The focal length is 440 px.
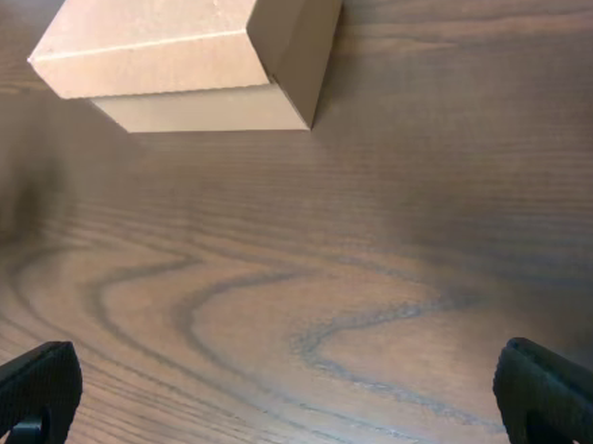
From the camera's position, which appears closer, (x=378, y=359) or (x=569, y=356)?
(x=569, y=356)

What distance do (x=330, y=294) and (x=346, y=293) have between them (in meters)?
0.01

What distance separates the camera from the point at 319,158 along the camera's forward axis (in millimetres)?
323

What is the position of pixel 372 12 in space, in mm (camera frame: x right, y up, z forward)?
(62, 172, 357)

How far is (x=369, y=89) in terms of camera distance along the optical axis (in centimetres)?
32.9

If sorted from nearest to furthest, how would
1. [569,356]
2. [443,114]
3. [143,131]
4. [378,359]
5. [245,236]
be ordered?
[569,356] < [378,359] < [443,114] < [245,236] < [143,131]

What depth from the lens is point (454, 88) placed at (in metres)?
0.30

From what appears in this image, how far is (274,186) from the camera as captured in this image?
0.33 m

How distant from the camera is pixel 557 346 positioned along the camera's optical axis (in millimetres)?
226

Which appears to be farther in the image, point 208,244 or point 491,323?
point 208,244

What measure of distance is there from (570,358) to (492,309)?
0.136 feet

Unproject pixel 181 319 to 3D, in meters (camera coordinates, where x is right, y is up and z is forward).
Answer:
(-0.083, -0.071, 0.317)

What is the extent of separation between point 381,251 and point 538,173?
4.03 inches

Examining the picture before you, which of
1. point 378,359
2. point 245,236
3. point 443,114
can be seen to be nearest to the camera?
point 378,359

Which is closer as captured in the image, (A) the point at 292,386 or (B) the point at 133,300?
(A) the point at 292,386

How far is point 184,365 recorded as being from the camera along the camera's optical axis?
0.994ft

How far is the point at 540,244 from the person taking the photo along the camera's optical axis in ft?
0.81

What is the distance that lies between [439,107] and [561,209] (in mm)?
103

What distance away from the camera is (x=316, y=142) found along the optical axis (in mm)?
329

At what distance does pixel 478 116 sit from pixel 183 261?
0.770ft

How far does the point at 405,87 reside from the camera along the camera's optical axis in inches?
12.49

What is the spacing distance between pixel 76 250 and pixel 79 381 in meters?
0.33

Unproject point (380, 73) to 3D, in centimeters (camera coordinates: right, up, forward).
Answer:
(6.3, 11.2, 33.1)
